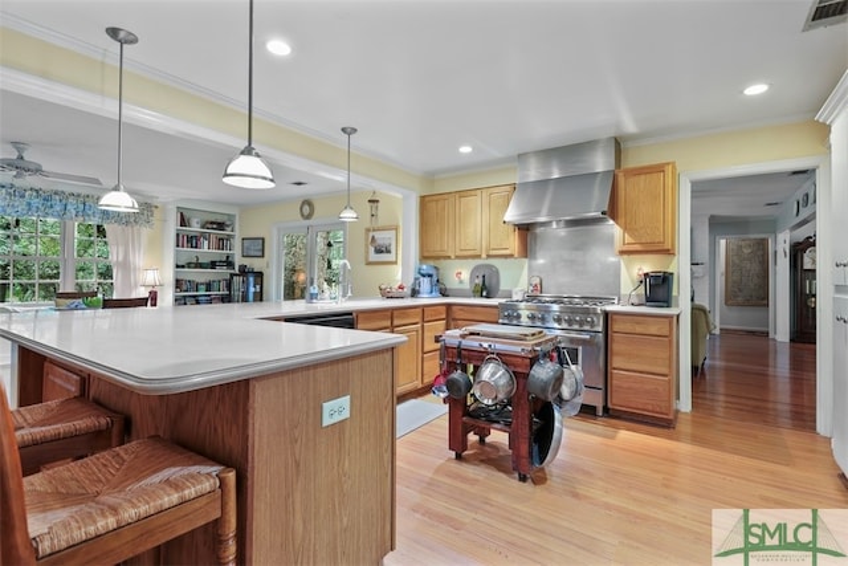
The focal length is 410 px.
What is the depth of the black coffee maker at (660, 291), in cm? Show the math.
Endpoints: (658, 271), (658, 306)
Physical span ≈ 29.8 cm
Span in the image = 306 − 271 = 35 px
Depth = focal length × physical span ÷ span in the image = 410 × 29.8 ÷ 35 = 349.1 cm
